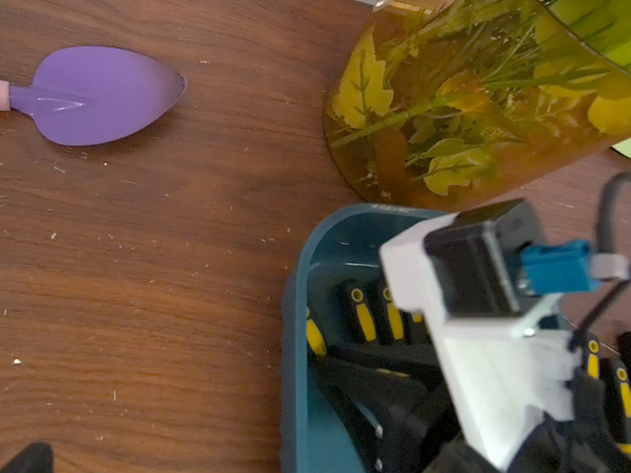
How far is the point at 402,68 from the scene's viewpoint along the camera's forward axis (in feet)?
0.80

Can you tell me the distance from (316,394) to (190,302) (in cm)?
9.8

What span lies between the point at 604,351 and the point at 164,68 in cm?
40.9

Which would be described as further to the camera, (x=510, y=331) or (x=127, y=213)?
(x=127, y=213)

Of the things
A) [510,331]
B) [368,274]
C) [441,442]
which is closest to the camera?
[510,331]

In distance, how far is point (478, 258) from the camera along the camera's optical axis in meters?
0.15

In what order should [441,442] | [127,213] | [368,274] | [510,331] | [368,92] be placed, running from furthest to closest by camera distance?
[368,274]
[368,92]
[127,213]
[441,442]
[510,331]

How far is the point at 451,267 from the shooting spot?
15.5cm

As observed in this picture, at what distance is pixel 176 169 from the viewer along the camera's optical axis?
0.27m

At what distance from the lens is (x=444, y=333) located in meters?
0.16

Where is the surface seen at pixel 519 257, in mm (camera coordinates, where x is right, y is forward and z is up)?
(67, 152, -6)

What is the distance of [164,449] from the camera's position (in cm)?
21.8

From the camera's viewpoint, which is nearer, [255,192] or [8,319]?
[8,319]

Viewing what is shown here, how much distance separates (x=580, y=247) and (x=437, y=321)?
0.163 ft

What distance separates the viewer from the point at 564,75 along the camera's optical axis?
0.19 meters

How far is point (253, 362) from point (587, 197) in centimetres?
35.8

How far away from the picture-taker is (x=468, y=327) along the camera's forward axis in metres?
0.15

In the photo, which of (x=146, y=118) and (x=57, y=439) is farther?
(x=146, y=118)

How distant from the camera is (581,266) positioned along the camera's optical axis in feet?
0.45

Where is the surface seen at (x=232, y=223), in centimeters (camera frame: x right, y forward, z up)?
(-6.1, 27.4, 0.8)

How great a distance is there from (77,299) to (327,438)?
175mm

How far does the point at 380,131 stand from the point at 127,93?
177mm

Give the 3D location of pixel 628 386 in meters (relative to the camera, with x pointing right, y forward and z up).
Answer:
(0.242, 0.371, -0.110)
